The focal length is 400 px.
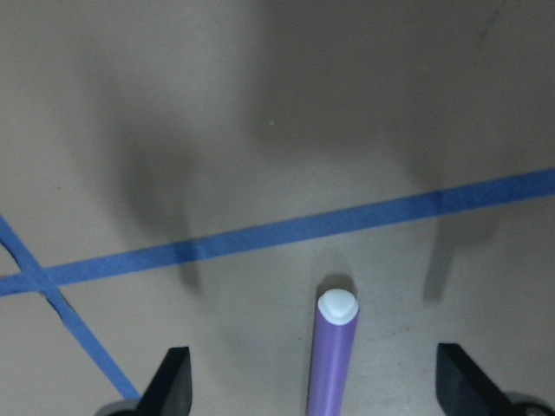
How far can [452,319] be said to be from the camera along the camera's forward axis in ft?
0.53

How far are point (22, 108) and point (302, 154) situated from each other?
0.286 feet

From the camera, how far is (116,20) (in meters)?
0.11

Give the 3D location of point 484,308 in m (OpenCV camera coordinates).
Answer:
(0.080, 0.039, 0.157)

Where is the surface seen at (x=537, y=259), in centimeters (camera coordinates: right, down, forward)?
(9.2, 1.8, 14.3)

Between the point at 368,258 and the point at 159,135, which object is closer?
the point at 159,135

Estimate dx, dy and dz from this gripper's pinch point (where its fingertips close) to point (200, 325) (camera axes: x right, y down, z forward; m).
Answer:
(-0.046, -0.008, 0.012)

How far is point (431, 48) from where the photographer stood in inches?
4.22

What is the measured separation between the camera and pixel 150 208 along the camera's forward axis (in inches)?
5.54

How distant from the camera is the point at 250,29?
107mm

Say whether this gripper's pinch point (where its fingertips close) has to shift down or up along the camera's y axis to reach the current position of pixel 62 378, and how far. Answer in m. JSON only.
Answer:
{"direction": "down", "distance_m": 0.027}

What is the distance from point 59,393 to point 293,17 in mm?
213

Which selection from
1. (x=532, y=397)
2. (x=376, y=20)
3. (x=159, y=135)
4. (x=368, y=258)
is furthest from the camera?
(x=532, y=397)

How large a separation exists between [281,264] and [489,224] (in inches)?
2.90

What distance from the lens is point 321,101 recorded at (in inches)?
4.60

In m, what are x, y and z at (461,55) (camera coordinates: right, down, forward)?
(0.049, -0.041, 0.108)

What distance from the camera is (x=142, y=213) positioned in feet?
0.47

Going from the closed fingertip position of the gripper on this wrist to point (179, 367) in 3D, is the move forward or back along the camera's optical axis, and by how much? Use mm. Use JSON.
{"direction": "back", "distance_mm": 30}

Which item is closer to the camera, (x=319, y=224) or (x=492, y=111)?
(x=492, y=111)

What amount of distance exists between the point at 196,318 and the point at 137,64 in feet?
0.34

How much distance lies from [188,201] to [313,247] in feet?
0.15

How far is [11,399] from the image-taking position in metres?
0.21

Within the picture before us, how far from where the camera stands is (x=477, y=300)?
155 mm

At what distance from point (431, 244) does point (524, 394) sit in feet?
0.33

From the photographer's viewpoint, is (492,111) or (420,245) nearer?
(492,111)

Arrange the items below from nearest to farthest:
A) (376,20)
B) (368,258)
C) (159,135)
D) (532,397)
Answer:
(376,20) → (159,135) → (368,258) → (532,397)

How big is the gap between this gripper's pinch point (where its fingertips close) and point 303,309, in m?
0.02
